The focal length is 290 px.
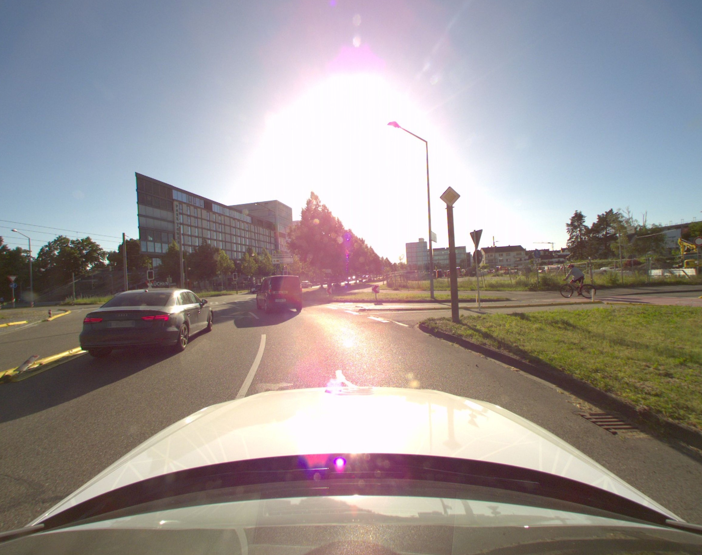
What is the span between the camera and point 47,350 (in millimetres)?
6863

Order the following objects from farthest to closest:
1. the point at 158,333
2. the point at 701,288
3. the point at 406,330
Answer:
1. the point at 701,288
2. the point at 406,330
3. the point at 158,333

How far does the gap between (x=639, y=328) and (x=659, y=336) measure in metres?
0.94

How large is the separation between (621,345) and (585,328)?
1753mm

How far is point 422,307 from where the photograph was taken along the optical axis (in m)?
14.4

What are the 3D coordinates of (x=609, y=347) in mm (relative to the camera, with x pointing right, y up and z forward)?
(4400, -1172, 5093)

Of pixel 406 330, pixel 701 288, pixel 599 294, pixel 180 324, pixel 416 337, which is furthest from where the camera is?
pixel 701 288

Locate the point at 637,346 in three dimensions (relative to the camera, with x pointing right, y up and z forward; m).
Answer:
(4.78, -1.15, 5.01)

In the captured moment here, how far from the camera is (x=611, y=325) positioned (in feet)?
21.4

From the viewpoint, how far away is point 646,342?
207 inches

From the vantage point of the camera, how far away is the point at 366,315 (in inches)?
470

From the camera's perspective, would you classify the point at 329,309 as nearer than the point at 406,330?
No

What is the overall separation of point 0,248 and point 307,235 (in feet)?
137

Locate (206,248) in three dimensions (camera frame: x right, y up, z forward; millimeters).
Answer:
(-35173, 6851, 70060)

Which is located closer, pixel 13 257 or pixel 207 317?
pixel 207 317

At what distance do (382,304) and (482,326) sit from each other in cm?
940

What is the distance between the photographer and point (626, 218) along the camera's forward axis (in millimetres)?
62642

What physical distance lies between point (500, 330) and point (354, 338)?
3454 mm

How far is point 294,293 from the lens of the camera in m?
13.5

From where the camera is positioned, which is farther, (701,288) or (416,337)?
(701,288)

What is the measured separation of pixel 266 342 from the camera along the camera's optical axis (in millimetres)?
7192

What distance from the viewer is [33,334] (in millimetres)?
9511

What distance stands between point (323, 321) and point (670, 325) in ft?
29.4
